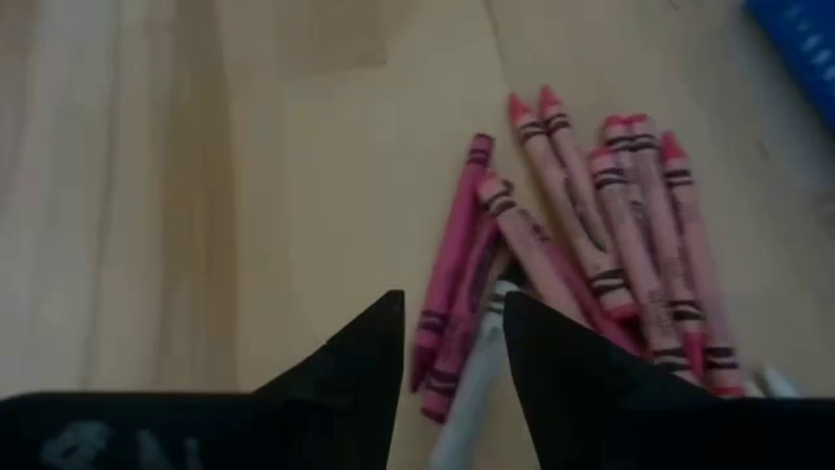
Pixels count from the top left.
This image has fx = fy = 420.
What vertical correction in the tool frame aligns the tool tip with the pink-maroon crayon near (x=459, y=230) in centimeters?
=> up: 0.9 cm
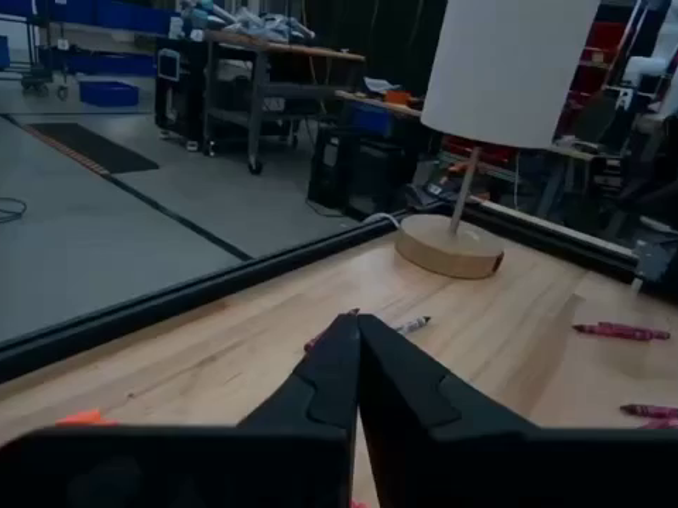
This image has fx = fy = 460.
What vertical correction in the tool frame aligns the tool tip with the maroon crayon near (x=640, y=409) in centimeters?
=> down: 19.7 cm
